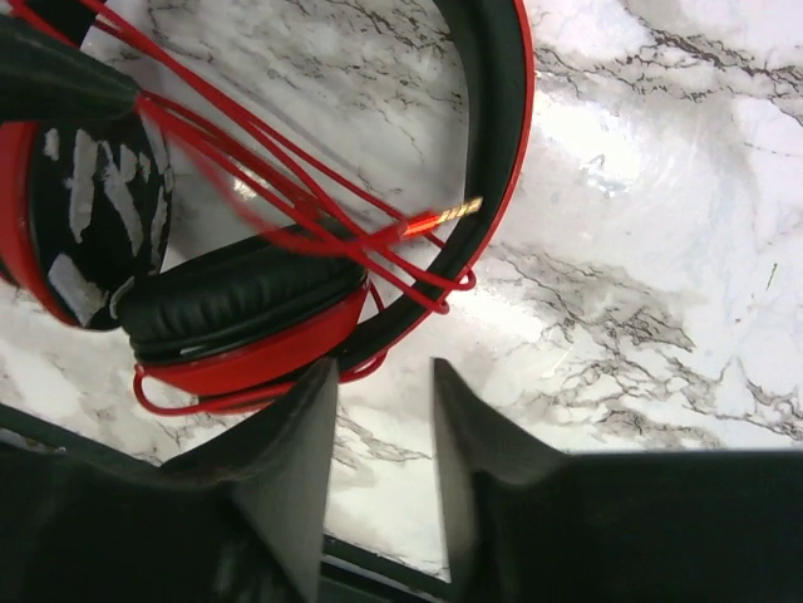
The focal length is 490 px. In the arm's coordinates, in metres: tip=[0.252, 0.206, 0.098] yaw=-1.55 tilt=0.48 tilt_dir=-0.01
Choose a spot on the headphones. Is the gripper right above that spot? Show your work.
Headphones: at (218, 325)
Going straight down, the gripper lands at: (386, 318)
Offset right in the image ≈ -0.050 m
Offset up in the image ≈ 0.013 m
Image right, in the arm's axes = (cos(yaw), sin(yaw)) = (cos(-1.55), sin(-1.55)) = (0.021, -1.000)
Image up, in the arm's axes = (-sin(yaw), cos(yaw)) = (1.000, 0.021)
Move = offset right · image right + offset up · image up = -0.050 · (0.021, -1.000) + 0.013 · (1.000, 0.021) = (0.012, 0.050) m
Target = tip + move = (0.252, 0.206) + (0.012, 0.050) = (0.264, 0.256) m
Distance to move = √(0.012² + 0.050²) = 0.051 m
Lined up (within 0.02 m)? 0.051 ≥ 0.02, so no
